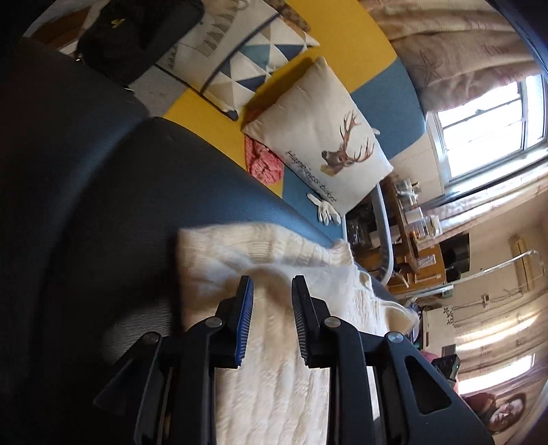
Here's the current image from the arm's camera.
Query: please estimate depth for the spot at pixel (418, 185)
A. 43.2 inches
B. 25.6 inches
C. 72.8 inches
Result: A
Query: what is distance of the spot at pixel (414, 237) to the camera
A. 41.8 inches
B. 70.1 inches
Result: A
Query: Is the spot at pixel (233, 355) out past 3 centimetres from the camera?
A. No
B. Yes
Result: B
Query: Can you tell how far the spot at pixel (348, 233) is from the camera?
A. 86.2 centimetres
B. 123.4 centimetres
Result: B
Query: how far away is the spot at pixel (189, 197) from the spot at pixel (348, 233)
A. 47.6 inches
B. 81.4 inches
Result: A
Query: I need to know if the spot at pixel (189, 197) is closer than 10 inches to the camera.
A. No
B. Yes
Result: B
